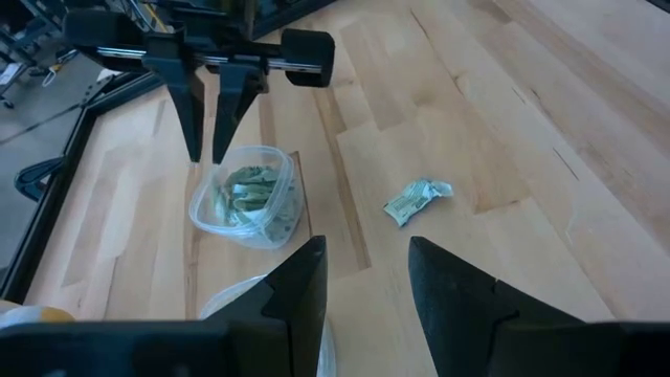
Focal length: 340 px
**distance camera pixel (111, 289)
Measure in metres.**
0.350m

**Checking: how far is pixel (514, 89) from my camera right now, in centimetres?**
30.0cm

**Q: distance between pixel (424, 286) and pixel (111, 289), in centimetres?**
37.4cm

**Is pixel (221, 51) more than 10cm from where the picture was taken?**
Yes

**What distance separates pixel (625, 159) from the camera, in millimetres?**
236mm

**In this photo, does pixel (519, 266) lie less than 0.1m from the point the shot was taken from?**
No

